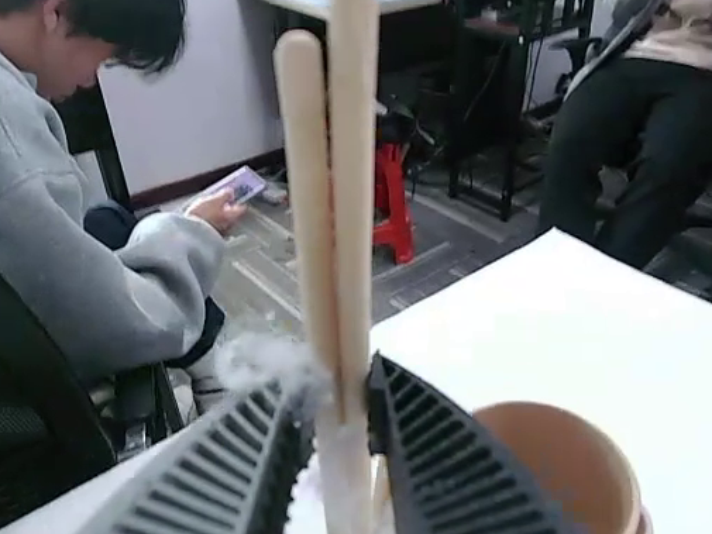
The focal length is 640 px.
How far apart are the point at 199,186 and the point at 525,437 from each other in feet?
7.433

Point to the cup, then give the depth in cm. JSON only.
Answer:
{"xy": [578, 471], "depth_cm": 26.5}

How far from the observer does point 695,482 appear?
454 mm

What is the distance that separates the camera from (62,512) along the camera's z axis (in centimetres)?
45.8

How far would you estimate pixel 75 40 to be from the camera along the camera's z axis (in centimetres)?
69.5

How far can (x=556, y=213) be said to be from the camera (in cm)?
166.7

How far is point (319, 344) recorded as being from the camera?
0.126m

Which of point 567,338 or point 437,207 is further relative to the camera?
point 437,207

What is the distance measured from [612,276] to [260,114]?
6.374 ft

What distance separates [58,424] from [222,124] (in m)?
1.929

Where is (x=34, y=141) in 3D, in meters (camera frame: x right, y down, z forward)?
(-0.300, -0.117, 0.596)

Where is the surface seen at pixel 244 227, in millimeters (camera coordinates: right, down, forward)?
(-391, -139, 2230)

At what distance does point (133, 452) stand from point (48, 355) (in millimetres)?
222

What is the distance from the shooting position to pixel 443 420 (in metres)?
0.109

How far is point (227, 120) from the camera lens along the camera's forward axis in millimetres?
2343

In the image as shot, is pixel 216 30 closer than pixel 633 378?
No

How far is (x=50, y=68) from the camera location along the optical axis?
2.310ft

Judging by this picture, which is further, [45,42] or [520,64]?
[520,64]
